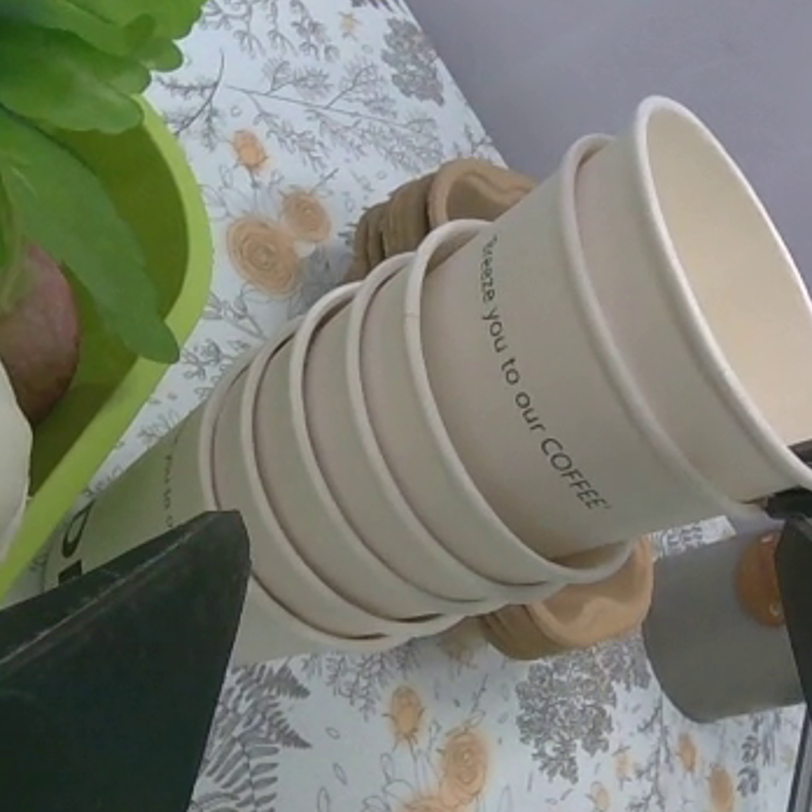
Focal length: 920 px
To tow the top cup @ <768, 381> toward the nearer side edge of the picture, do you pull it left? no
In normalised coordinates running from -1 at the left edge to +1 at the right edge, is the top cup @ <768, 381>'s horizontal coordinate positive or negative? positive
